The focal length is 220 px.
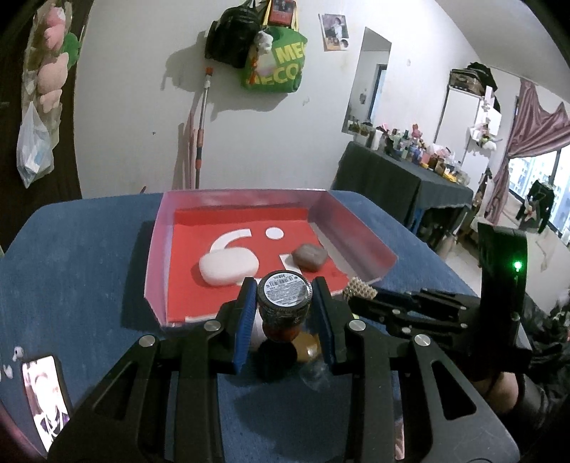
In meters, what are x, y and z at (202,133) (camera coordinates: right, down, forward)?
(-0.414, -0.490, 1.014)

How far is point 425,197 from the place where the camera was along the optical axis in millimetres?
1111

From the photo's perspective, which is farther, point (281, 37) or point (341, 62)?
point (341, 62)

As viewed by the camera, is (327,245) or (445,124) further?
(445,124)

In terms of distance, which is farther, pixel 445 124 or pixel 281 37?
pixel 445 124

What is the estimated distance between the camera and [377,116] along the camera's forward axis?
4.812ft

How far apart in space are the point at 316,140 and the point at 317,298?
1.46m

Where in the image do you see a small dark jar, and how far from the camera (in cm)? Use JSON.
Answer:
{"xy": [284, 295], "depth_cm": 10.6}

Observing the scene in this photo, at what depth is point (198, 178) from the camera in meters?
1.10

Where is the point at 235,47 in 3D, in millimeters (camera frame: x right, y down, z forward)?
(-225, -857, 772)

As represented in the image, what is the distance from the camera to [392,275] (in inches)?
14.00

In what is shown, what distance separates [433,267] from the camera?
398 millimetres

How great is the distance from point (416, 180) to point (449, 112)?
154.6 cm

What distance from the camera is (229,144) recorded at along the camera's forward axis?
1.20 meters

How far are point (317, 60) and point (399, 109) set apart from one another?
2.935 feet

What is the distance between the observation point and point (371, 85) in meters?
1.31

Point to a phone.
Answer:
(44,391)

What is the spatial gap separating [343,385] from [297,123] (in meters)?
1.38

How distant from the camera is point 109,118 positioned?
2.640ft
